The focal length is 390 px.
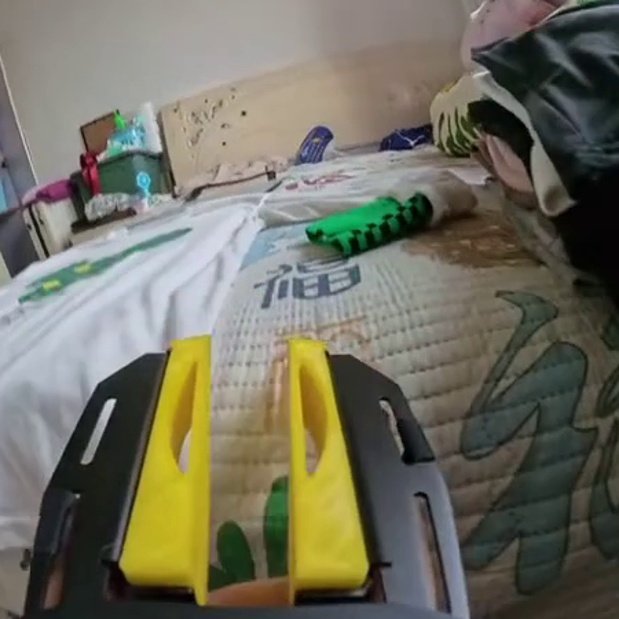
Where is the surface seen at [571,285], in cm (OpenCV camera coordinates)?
(19.9, -2.2, 26.3)

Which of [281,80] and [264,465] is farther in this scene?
[281,80]

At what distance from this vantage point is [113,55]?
274.2 cm

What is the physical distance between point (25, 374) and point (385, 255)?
35.1 centimetres

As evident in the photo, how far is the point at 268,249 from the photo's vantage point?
52.9 centimetres

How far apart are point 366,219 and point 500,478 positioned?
321mm

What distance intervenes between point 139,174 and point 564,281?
9.927 feet

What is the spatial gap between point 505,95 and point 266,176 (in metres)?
2.135

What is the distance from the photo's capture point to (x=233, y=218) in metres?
0.665

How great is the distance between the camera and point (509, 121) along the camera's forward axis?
0.440 metres

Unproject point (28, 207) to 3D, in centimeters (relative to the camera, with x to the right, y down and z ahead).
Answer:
(-239.7, -96.1, 275.7)

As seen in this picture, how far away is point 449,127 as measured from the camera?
1.411 meters

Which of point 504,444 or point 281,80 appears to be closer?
point 504,444

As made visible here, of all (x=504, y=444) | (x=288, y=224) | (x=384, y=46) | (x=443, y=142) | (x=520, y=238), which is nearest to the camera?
(x=504, y=444)

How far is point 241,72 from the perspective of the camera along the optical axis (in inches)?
110.49

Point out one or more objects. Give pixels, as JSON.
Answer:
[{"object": "white sheet", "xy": [15, 354]}]

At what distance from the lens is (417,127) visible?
2.535 metres

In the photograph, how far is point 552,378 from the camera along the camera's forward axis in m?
0.204
